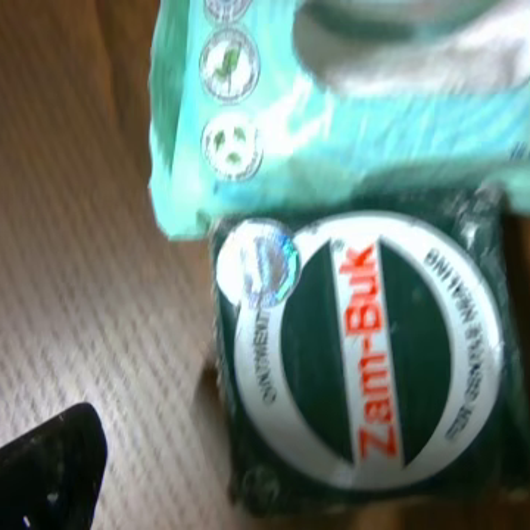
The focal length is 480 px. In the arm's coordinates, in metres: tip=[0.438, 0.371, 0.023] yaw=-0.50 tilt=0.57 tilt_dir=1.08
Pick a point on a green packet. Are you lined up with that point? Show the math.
Green packet: at (371, 370)
Spot straight below the gripper: (334, 435)
Gap right in the image: about 0.008 m
Gap up in the image: about 0.013 m
Image right, in the arm's axes = (cos(yaw), sin(yaw)) = (cos(-0.50), sin(-0.50)) = (0.878, -0.479)
Image up, in the arm's axes = (-sin(yaw), cos(yaw)) = (0.479, 0.878)
Move = gap right * image right + gap up * image up = 0.008 * (0.878, -0.479) + 0.013 * (0.479, 0.878) = (0.013, 0.008) m
Goal = tip + move = (0.438, 0.371) + (0.013, 0.008) = (0.451, 0.379) m
Length of the move = sqrt(0.013^2 + 0.008^2) = 0.015 m
Lined up (within 0.02 m)? 0.015 < 0.02, so yes
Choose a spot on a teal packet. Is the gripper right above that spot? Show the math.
Teal packet: at (289, 130)
Spot straight below the gripper: (334, 435)
Gap right in the image: about -0.009 m
Gap up in the image: about 0.060 m
Image right, in the arm's axes = (cos(yaw), sin(yaw)) = (cos(-0.50), sin(-0.50)) = (0.878, -0.479)
Image up, in the arm's axes = (-sin(yaw), cos(yaw)) = (0.479, 0.878)
Move = gap right * image right + gap up * image up = -0.009 * (0.878, -0.479) + 0.060 * (0.479, 0.878) = (0.021, 0.057) m
Goal = tip + move = (0.438, 0.371) + (0.021, 0.057) = (0.459, 0.428) m
Length of the move = sqrt(0.021^2 + 0.057^2) = 0.061 m
Lined up (within 0.02 m)? 0.061 >= 0.02, so no
